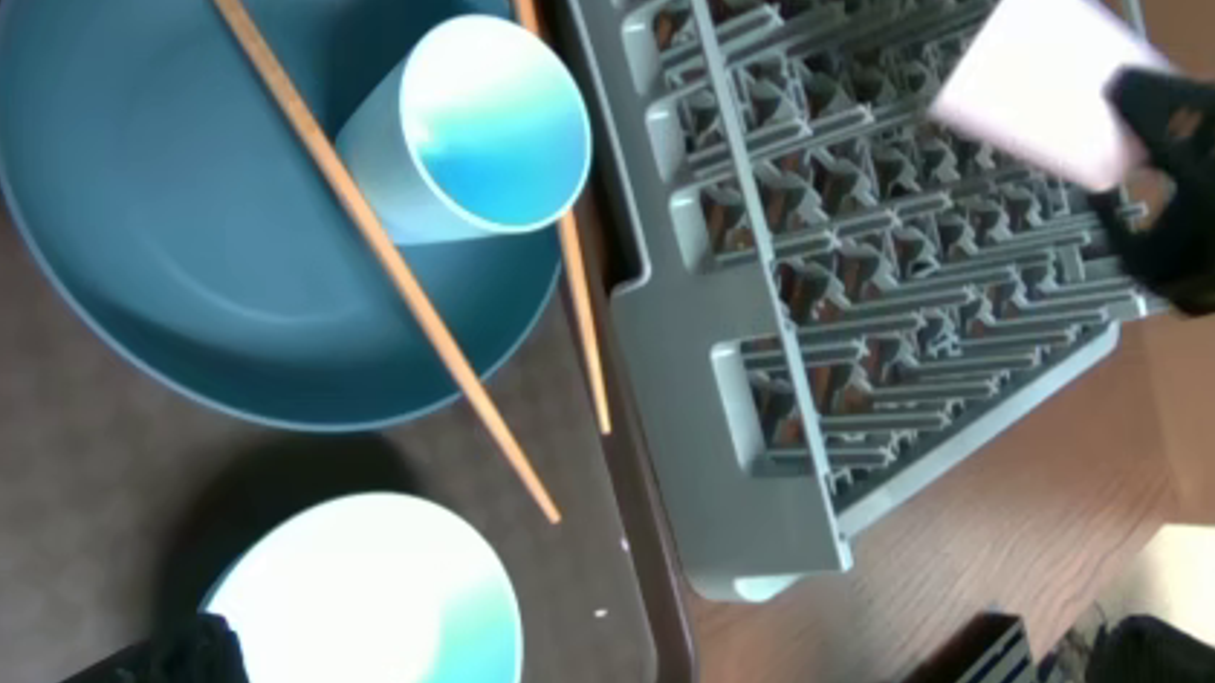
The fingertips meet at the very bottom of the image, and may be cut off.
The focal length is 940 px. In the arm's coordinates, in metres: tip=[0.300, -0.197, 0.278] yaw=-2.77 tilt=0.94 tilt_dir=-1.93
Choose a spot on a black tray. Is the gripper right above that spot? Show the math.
Black tray: pixel (1, 502)
Spot straight below the gripper: (70, 555)
Offset right in the picture ~ -0.021 m
Offset up in the picture ~ 0.017 m
Picture right, in the arm's axes = (cos(yaw), sin(yaw)) = (cos(-2.77), sin(-2.77)) = (-0.932, -0.363)
Picture up, in the arm's axes = (-sin(yaw), cos(yaw)) = (0.363, -0.932)
Move = offset right * picture right + offset up * picture up = -0.021 * (-0.932, -0.363) + 0.017 * (0.363, -0.932) = (0.026, -0.008) m
Goal = tip + move = (0.300, -0.197) + (0.026, -0.008) = (0.326, -0.205) m
Distance to move = sqrt(0.026**2 + (-0.008)**2) = 0.027 m
Lined up (within 0.02 m)? 0.027 >= 0.02, so no
